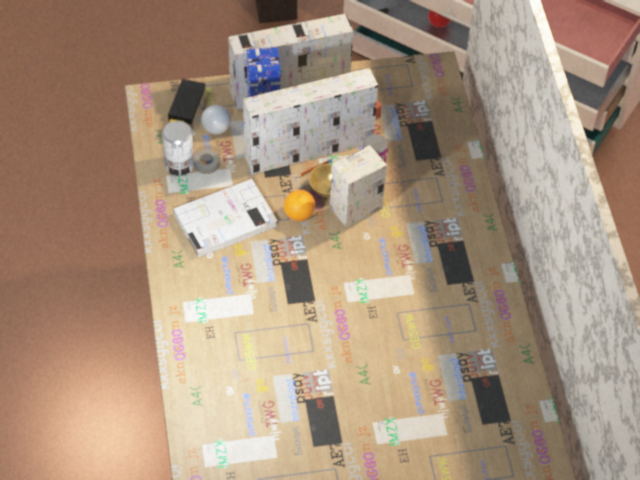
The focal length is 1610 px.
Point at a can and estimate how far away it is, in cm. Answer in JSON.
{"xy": [178, 148], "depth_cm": 354.4}
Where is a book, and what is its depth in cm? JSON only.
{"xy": [225, 217], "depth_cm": 353.7}
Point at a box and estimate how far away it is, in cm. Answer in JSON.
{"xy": [296, 53], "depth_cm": 365.3}
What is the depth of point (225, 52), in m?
5.108
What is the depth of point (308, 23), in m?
3.658
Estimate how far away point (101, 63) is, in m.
5.069
